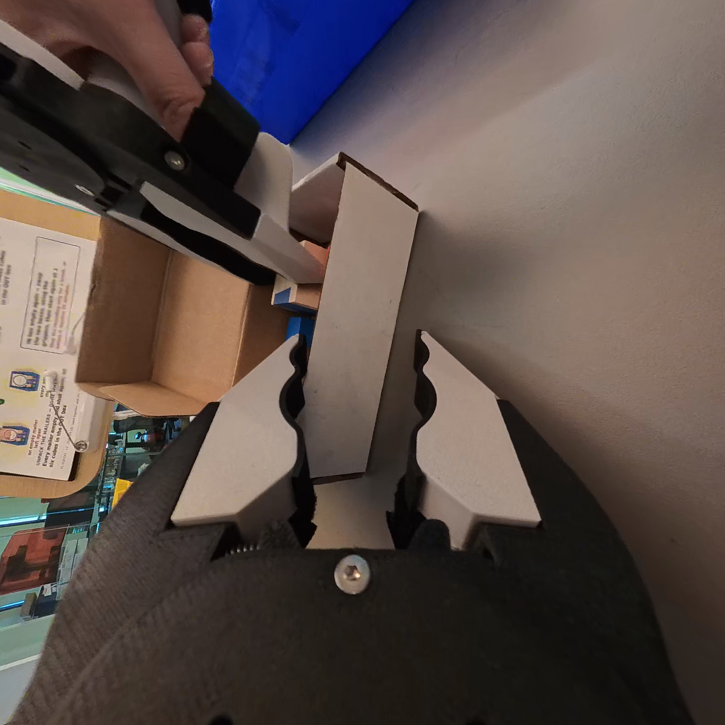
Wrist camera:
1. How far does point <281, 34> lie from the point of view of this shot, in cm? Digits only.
22.6
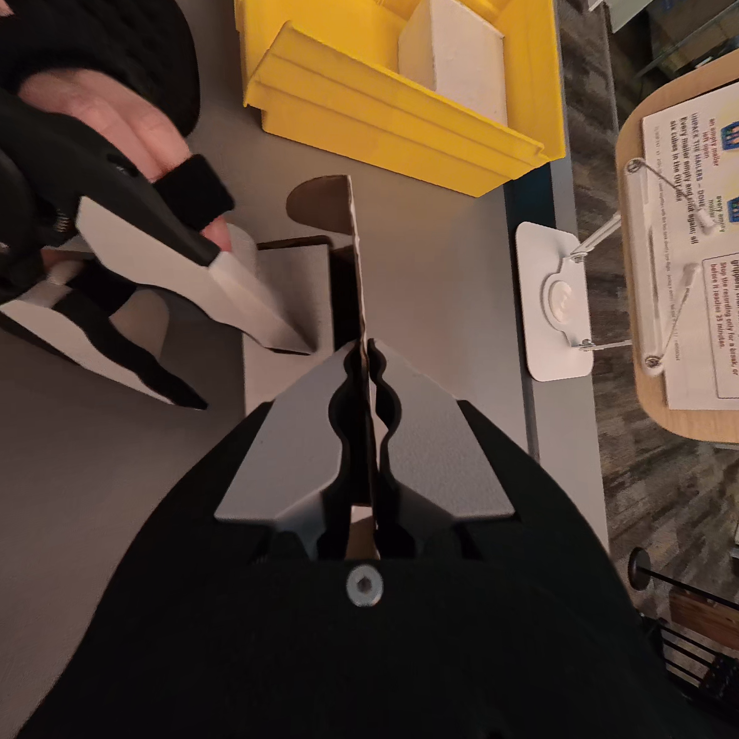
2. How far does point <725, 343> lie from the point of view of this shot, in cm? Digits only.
27.6
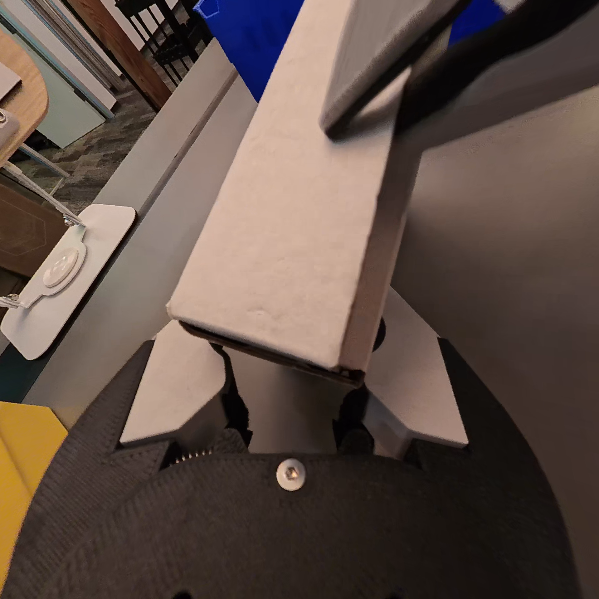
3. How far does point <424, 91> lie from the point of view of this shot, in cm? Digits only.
4.9
